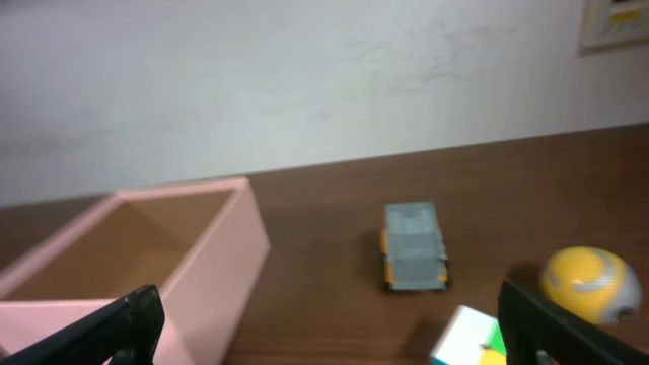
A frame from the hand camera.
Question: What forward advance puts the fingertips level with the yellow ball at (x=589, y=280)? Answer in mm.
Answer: 120mm

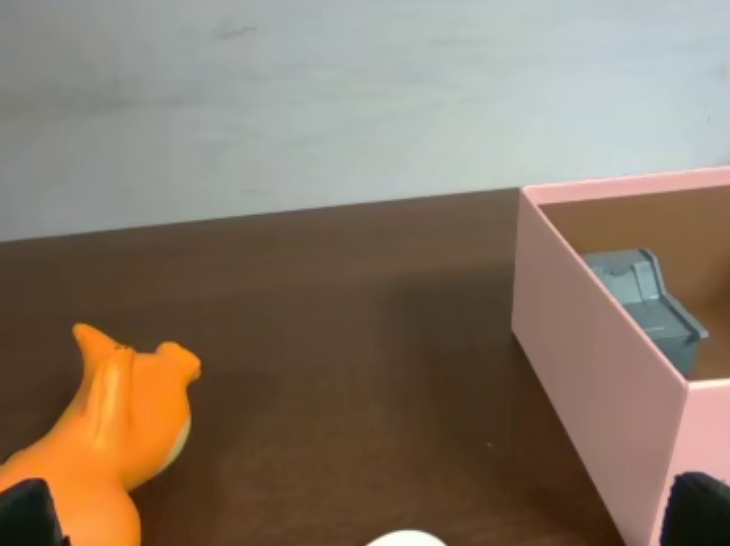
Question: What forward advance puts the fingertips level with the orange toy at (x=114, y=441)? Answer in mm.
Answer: 149mm

